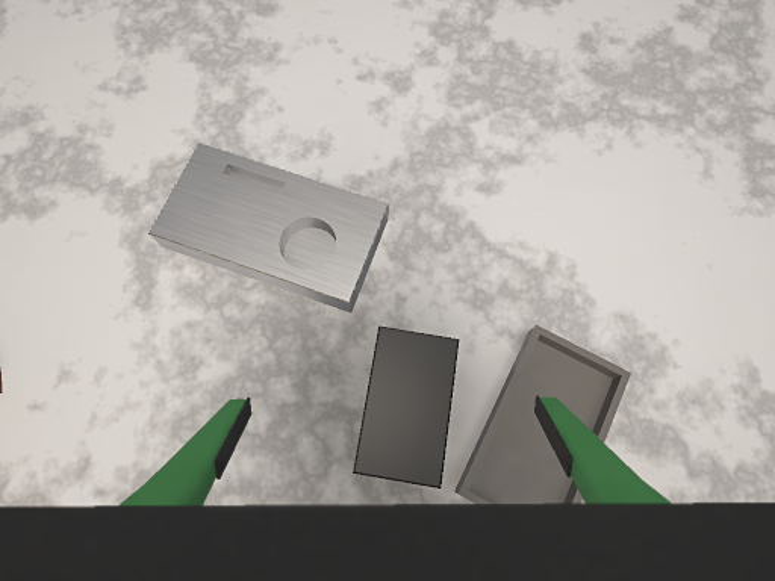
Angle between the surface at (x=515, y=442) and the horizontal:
0°
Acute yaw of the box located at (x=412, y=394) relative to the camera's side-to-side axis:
81°
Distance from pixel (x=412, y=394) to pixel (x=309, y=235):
0.08 m
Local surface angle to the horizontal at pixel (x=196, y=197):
0°
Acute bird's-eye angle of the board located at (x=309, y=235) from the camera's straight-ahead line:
73°
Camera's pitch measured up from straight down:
18°
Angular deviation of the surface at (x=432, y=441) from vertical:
90°
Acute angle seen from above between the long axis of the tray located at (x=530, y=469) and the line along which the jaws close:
61°
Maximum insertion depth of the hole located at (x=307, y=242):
0.01 m
